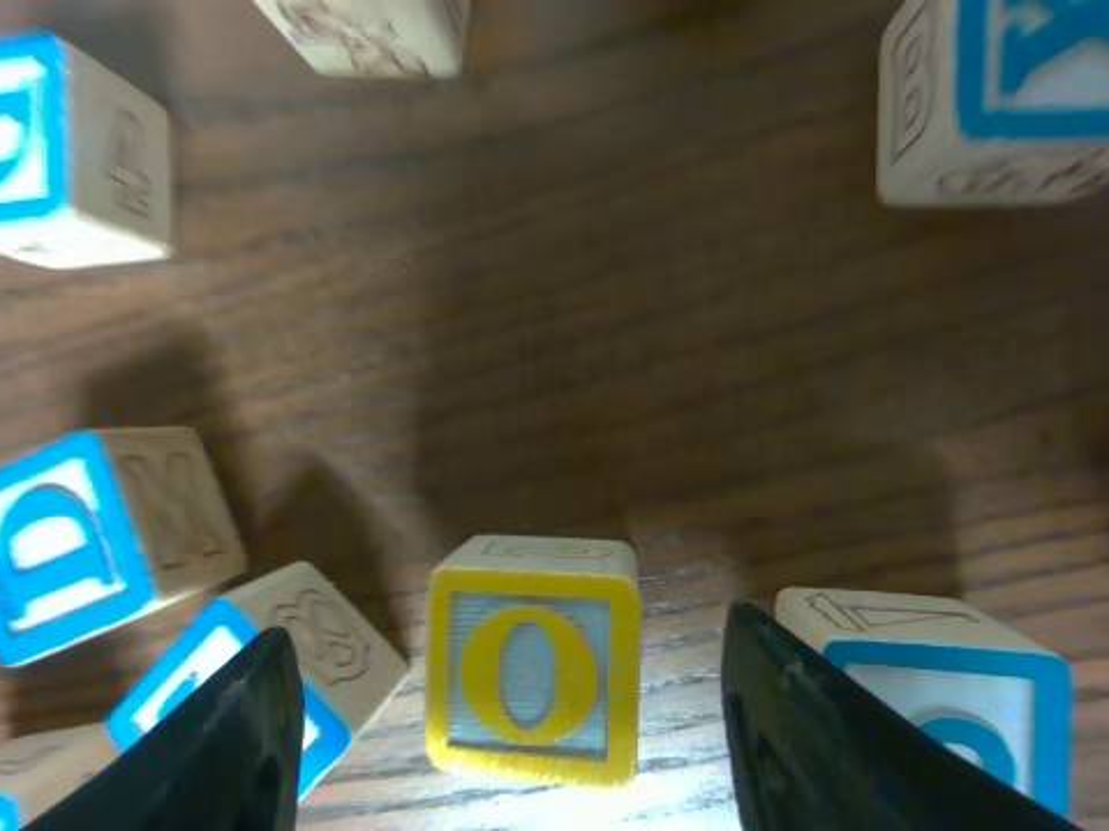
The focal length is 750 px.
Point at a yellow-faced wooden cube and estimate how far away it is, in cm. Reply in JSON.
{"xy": [537, 610], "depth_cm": 10.4}
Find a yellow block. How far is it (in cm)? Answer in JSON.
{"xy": [527, 753], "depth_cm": 10.4}
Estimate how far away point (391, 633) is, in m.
0.14
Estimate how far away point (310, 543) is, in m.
0.14
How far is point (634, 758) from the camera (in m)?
0.10
